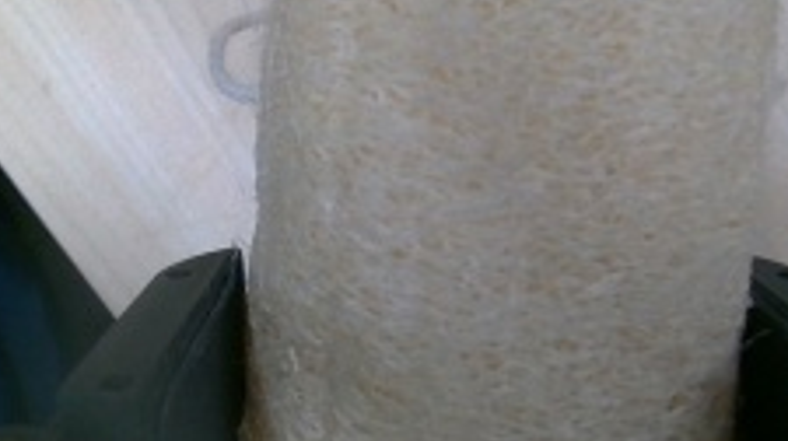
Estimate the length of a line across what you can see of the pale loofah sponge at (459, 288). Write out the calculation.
Physical span ≈ 5.2 cm
Endpoints: (250, 272), (743, 310)
Span in the image = sqrt((743 - 250)^2 + (310 - 272)^2) = 494 px
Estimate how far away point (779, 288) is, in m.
0.09
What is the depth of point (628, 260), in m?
0.07
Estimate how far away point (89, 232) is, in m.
0.18
